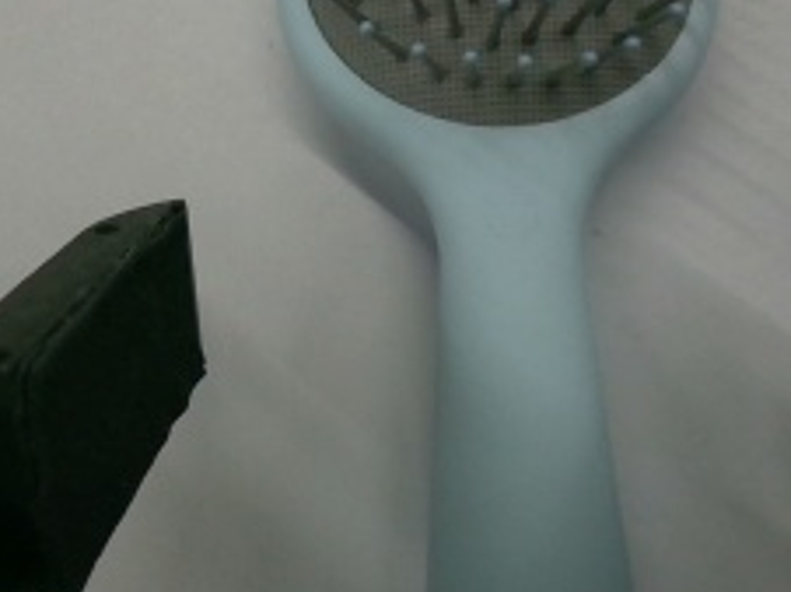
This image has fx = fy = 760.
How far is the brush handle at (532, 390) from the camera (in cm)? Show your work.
Actual span ≈ 2.5 cm
Edge pixels: (439, 390), (600, 390)
Apparent span = 600 - 439 = 161 px
Distance = focal length * actual span / apparent span = 760 * 2.5 / 161 = 11.8 cm
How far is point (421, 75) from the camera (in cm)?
13.2
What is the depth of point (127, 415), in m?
0.078
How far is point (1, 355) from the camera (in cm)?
6.3
